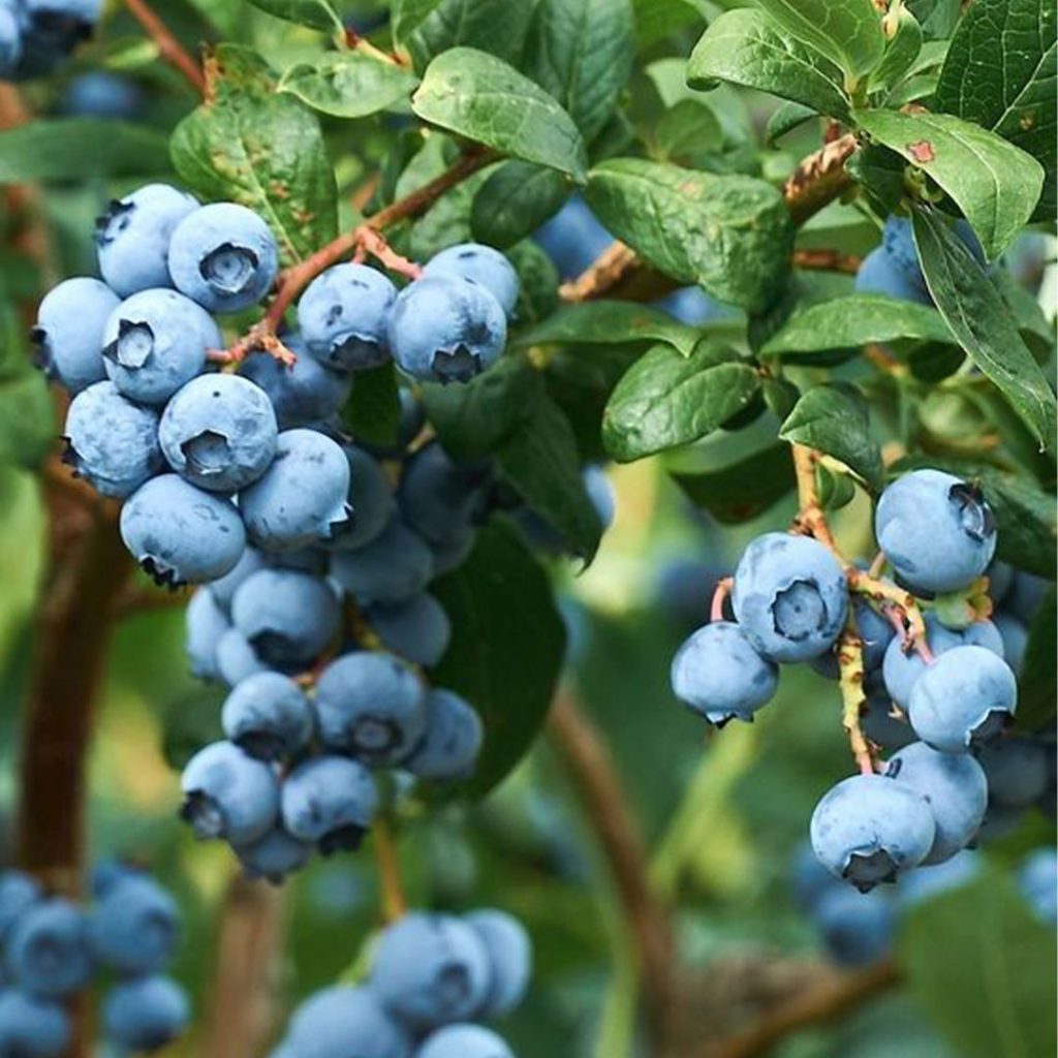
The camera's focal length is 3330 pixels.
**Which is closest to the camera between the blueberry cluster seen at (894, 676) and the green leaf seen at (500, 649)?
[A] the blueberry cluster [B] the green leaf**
[A] the blueberry cluster

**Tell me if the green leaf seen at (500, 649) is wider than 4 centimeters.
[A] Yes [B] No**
[B] No

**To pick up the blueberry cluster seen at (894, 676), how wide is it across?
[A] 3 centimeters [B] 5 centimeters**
[B] 5 centimeters

